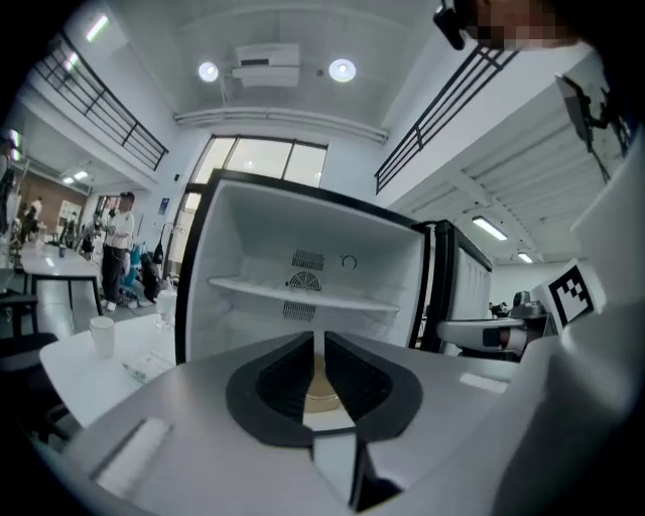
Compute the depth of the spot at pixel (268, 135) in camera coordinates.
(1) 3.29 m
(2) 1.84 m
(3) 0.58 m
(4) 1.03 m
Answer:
(1) 3.29 m
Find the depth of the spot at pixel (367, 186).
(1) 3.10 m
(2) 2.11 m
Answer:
(1) 3.10 m
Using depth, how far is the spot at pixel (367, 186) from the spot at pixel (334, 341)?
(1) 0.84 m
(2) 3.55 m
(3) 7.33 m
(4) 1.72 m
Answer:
(2) 3.55 m
